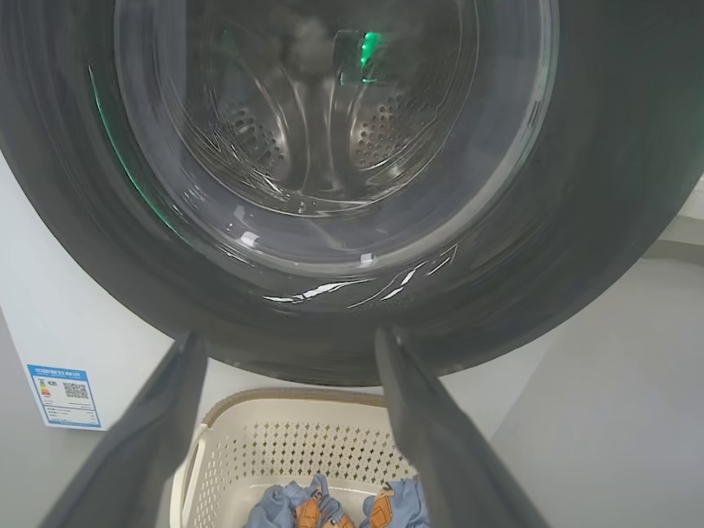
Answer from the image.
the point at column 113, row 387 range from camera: 0.467 metres
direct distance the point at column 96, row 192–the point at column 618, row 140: 0.392 metres
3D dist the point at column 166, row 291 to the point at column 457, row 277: 0.262 metres
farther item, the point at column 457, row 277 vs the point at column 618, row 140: the point at column 457, row 277
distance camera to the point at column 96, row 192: 0.325 metres
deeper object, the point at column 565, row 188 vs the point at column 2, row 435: the point at column 2, row 435
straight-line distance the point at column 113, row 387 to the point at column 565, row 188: 0.503 metres
